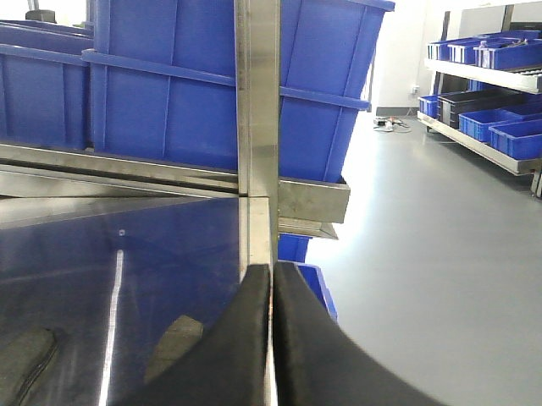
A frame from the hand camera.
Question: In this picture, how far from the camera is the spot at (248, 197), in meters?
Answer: It's 0.671 m away.

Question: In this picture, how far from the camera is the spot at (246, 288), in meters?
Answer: It's 0.101 m away.

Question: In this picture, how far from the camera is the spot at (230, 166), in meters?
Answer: It's 0.749 m away.

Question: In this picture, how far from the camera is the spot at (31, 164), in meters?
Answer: It's 0.688 m away.

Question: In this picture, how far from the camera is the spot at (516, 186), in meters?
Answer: It's 3.052 m away.

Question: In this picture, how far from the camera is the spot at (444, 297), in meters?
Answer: It's 1.813 m away.

